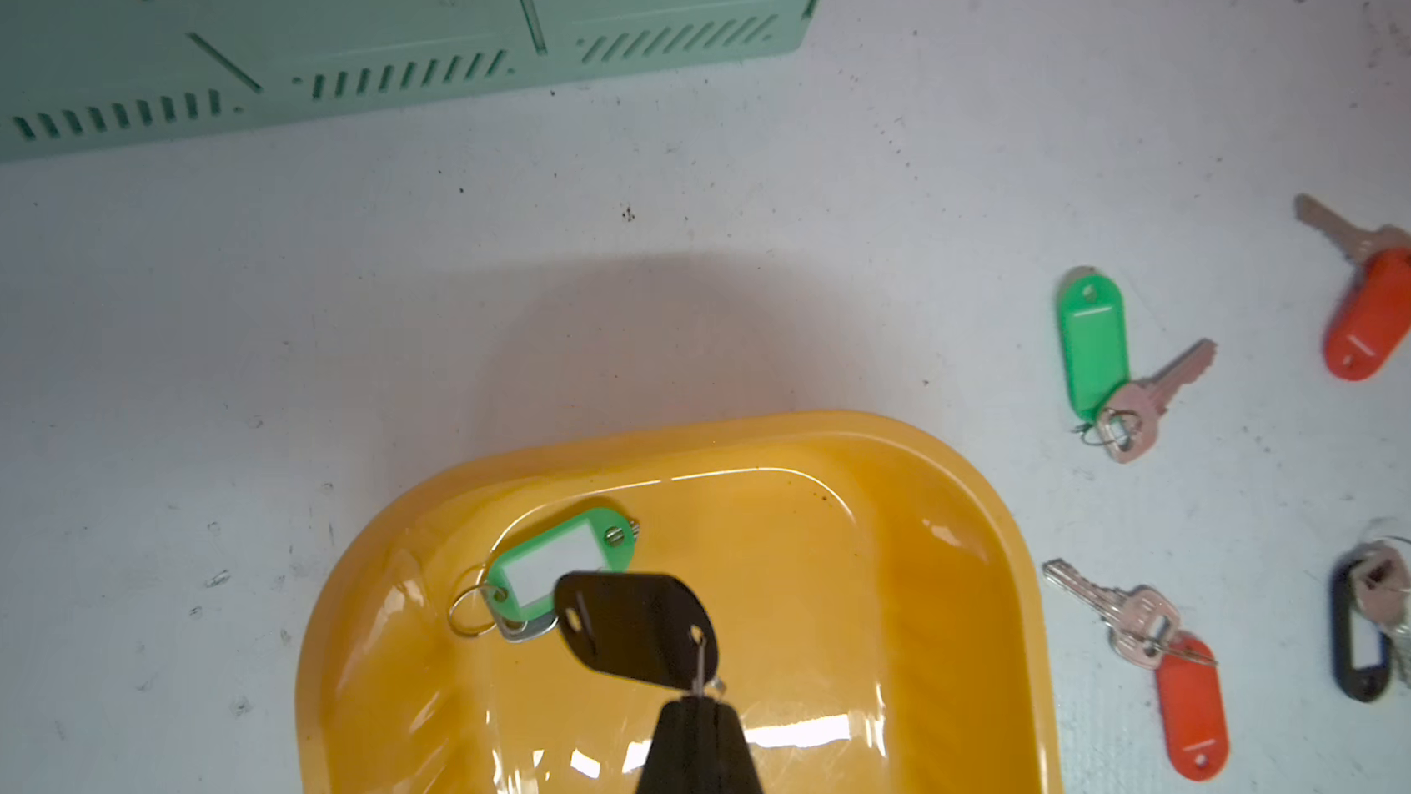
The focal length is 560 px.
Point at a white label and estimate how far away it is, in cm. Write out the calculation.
Location: (574, 550)
Endpoints: (508, 587), (598, 541)
Apparent span = sqrt((598 - 508)**2 + (587 - 541)**2) = 101 px
True span ~ 3.1 cm
Depth = focal length * true span / apparent span = 560 * 3.1 / 101 = 17.2 cm
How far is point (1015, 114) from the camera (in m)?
0.192
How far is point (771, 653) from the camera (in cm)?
18.7
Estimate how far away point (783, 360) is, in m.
0.187
